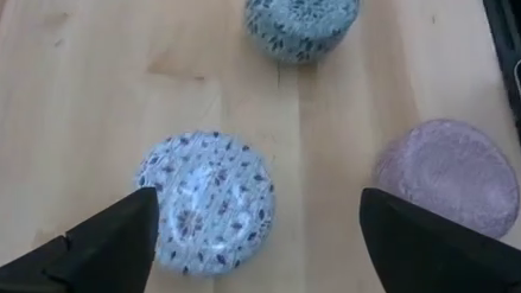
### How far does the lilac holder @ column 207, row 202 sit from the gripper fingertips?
roughly 2.1in

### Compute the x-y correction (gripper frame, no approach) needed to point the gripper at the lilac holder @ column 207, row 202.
0.7in left, 1.0in down

